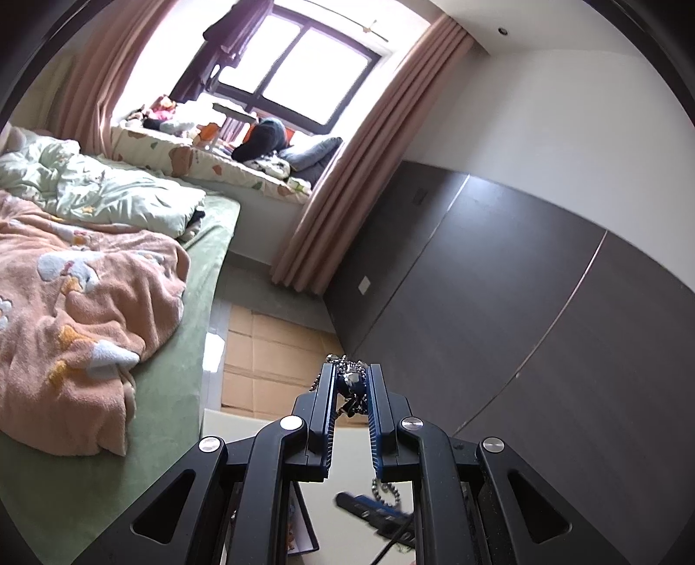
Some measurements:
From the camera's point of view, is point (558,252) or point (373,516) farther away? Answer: point (558,252)
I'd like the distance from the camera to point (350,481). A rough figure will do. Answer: 39 cm
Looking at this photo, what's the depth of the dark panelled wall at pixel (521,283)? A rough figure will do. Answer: 78 cm
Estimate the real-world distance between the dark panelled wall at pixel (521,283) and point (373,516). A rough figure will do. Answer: 86 cm
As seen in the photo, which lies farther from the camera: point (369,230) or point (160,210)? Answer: point (369,230)
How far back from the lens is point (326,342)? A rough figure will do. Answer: 159 cm
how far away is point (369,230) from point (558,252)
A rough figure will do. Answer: 129 cm
